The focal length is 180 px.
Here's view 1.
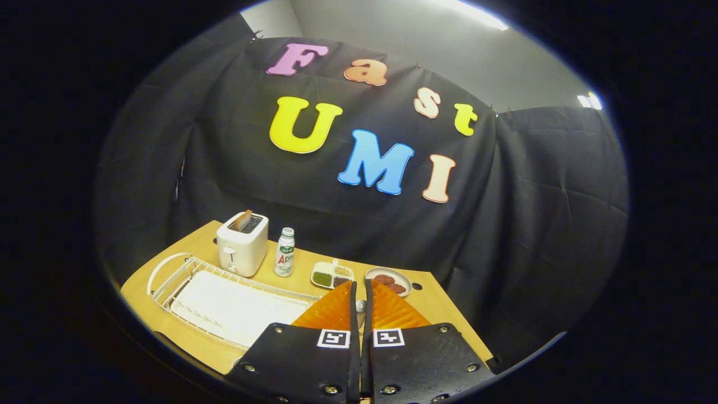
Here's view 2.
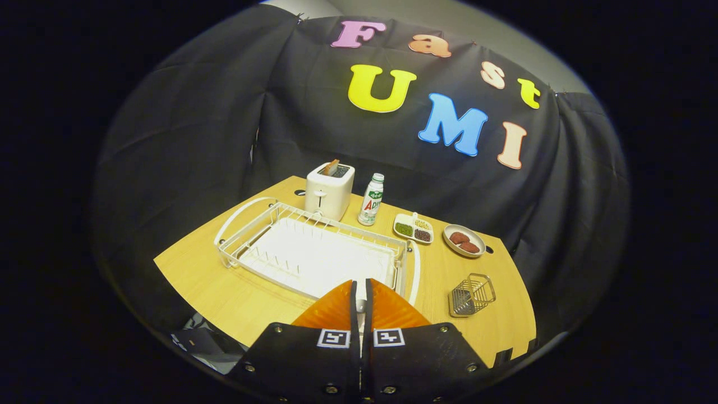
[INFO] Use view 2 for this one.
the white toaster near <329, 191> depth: 51.4 cm
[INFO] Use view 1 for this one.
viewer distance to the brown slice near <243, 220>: 48.4 cm
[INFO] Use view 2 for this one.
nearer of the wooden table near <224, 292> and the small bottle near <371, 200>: The wooden table
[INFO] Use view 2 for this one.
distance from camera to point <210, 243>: 36.2 cm
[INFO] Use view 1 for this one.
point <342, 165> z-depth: 85.9 cm
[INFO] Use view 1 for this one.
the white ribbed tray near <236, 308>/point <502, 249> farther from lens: Point <502, 249>
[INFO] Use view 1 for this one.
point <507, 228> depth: 82.6 cm
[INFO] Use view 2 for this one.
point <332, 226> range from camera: 57.3 cm
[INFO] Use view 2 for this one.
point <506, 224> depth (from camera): 88.1 cm
